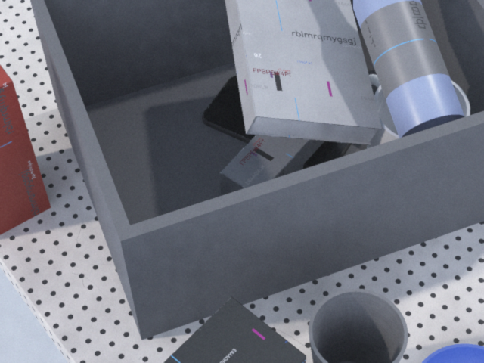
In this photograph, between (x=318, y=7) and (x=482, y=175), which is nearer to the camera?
(x=482, y=175)

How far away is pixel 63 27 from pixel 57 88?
0.061 metres

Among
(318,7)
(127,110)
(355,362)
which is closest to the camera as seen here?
(355,362)

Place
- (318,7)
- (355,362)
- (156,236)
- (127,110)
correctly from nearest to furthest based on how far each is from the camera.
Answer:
1. (156,236)
2. (355,362)
3. (318,7)
4. (127,110)

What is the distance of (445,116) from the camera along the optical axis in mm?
871

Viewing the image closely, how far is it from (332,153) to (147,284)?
0.277 meters

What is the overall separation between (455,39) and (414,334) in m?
0.300

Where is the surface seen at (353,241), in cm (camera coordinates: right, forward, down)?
(10.3, 93.8, 5.6)

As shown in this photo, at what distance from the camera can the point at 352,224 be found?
913 millimetres

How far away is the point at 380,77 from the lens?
2.981ft

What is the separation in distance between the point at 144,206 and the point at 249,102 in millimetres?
178

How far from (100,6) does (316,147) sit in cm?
26.0

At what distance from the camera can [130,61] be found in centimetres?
106.8

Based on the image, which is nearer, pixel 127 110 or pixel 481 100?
pixel 481 100

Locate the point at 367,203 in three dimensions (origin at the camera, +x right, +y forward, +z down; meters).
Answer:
(0.110, 0.893, 0.020)

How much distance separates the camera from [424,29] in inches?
35.51

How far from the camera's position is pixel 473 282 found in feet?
3.162

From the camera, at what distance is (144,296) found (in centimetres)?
87.5

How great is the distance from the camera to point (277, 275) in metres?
0.934

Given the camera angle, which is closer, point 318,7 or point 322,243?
point 322,243

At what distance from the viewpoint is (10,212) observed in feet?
3.242

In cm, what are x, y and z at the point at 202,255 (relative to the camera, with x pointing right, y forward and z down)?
(-3.4, 85.8, 6.2)

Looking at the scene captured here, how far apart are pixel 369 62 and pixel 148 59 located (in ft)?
0.808
